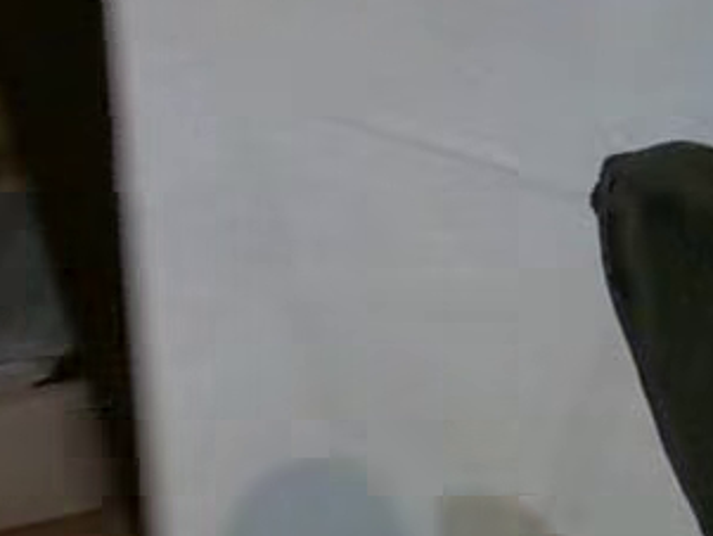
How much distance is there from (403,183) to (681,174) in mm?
110

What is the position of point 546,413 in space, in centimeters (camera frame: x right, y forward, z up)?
(2.8, 15.4, -2.1)

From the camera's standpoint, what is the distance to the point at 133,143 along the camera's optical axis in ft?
0.731

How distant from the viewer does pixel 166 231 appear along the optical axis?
7.64 inches

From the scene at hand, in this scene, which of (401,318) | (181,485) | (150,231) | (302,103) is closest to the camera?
(181,485)

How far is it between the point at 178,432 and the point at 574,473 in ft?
0.192

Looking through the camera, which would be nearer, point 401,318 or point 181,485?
point 181,485

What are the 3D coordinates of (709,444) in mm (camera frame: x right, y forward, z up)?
(29, 88, -14)

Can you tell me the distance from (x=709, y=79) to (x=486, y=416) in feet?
0.374

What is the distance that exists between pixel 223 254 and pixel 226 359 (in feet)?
0.095

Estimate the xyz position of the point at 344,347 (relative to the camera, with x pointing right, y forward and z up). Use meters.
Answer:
(-0.003, 0.166, -0.013)

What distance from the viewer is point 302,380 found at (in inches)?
6.32

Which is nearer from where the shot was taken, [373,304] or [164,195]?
[373,304]

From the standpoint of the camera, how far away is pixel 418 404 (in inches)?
6.13

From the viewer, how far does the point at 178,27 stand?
27.1 cm

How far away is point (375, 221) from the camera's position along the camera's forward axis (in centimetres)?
19.3

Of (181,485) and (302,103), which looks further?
(302,103)

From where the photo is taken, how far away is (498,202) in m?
0.195

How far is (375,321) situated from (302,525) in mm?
42

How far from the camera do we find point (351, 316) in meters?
0.172

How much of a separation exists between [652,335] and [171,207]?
0.124 m

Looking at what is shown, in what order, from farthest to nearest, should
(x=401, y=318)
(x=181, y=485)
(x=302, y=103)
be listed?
(x=302, y=103) > (x=401, y=318) > (x=181, y=485)

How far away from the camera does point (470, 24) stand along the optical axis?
257 mm
